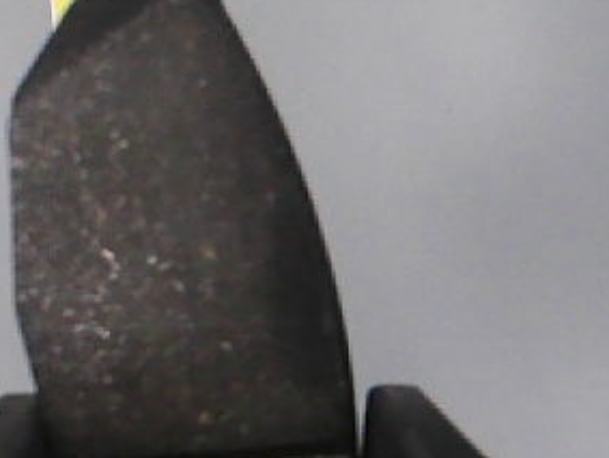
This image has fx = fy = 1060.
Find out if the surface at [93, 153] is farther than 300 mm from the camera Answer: No.
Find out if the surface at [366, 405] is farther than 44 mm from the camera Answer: Yes.
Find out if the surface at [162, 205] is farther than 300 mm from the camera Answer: No.
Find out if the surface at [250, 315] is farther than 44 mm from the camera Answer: Yes.
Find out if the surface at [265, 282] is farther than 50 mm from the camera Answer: Yes.
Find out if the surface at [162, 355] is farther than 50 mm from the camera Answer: Yes.
